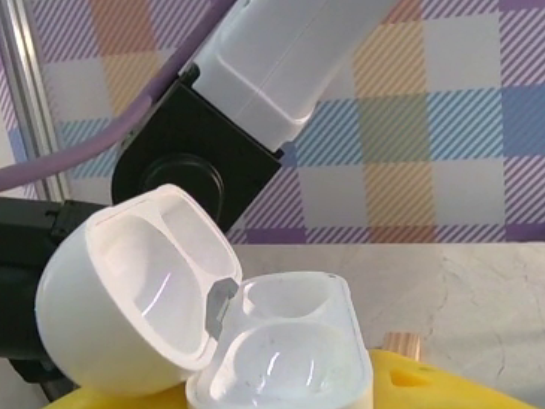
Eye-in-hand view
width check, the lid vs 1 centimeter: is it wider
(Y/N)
Y.

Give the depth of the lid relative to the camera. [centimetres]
7.1 centimeters.

